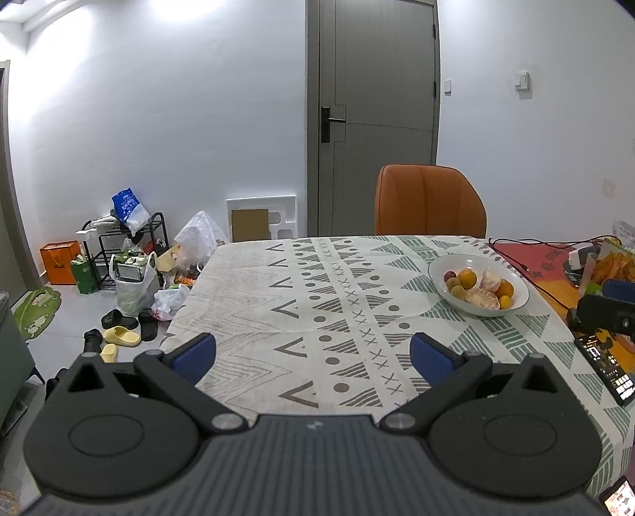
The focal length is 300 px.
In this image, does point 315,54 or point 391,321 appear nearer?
point 391,321

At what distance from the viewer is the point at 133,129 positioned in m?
1.555

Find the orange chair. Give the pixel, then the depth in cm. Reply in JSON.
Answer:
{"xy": [431, 201], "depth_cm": 101.4}

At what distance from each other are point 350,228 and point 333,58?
3.783ft

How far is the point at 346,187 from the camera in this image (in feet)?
6.232

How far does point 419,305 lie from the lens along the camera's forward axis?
477 millimetres

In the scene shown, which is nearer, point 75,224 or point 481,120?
point 481,120

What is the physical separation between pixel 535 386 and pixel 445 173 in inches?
43.65

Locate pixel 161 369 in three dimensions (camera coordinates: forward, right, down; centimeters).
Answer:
(7.8, -4.7, 3.2)

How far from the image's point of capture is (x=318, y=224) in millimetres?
1989

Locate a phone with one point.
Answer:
[605, 367]

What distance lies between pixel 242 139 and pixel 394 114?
99.0cm

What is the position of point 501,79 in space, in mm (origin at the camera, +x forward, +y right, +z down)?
(1015, 915, -907)

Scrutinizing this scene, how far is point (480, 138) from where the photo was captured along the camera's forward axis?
1320 millimetres

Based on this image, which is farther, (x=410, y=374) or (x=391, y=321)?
(x=391, y=321)

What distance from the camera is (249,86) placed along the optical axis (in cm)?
154.8

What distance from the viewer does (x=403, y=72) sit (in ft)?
5.165

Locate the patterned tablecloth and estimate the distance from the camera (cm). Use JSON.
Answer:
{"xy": [318, 302], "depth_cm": 48.1}

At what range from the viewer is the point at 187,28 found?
129.3 centimetres

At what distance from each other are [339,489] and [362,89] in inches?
77.68
